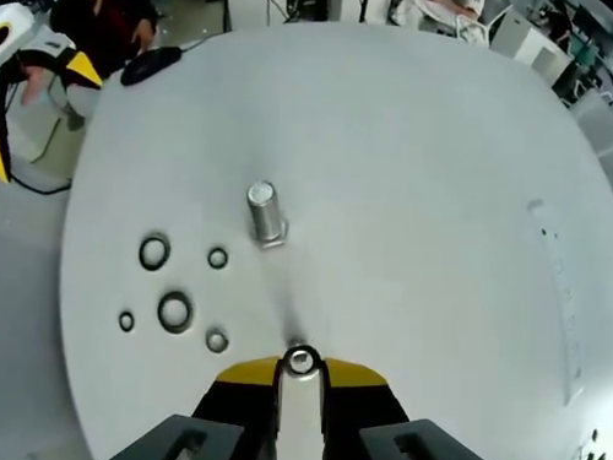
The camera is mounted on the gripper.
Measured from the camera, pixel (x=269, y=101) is 28.1 centimeters away.
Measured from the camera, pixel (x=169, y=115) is 27.1 centimeters away.
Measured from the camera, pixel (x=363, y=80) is 30.9 centimeters away.
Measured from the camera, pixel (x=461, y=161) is 26.5 centimeters away.
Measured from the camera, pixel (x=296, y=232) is 21.9 centimeters away.
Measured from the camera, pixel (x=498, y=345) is 18.6 centimeters away.
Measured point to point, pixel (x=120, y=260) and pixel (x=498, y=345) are 37.7 centimeters apart.
